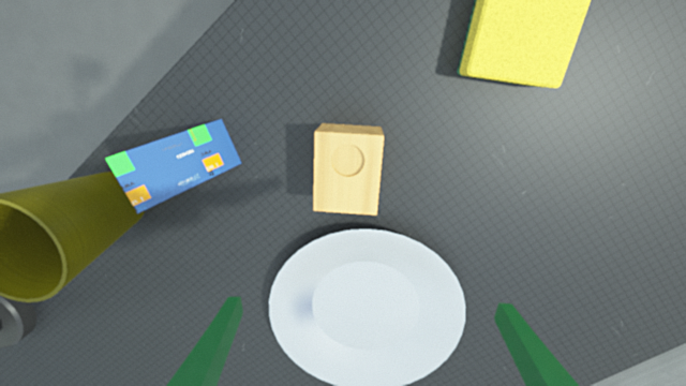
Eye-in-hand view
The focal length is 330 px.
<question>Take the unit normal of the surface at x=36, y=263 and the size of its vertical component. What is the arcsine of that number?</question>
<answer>7 deg</answer>
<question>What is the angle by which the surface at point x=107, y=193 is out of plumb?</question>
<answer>7 deg</answer>
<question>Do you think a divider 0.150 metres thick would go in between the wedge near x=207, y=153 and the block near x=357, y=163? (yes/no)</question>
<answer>no</answer>
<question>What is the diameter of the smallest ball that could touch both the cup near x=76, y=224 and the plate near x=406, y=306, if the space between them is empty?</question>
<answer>0.152 metres</answer>
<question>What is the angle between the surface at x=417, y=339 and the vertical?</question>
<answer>69 deg</answer>
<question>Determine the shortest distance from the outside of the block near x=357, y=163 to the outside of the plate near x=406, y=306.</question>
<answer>0.028 metres</answer>
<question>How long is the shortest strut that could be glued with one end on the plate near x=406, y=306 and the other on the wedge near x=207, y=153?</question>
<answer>0.103 metres</answer>
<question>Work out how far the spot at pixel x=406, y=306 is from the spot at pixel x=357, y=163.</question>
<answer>0.185 metres</answer>
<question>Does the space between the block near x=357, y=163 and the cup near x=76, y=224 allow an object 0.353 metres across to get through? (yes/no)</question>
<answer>no</answer>
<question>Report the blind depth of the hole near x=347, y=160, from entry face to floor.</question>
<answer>0.004 metres</answer>
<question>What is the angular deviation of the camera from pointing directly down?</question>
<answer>20 deg</answer>
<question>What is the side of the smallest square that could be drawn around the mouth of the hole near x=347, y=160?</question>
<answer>0.027 metres</answer>
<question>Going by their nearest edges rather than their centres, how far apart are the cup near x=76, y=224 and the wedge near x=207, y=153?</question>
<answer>0.049 metres</answer>
